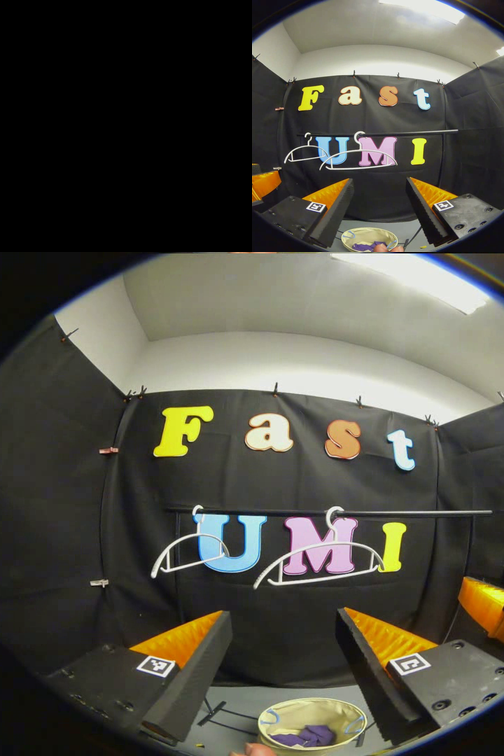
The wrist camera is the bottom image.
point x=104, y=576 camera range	0.91 meters
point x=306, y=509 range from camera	1.01 meters
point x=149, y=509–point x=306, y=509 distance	0.76 meters
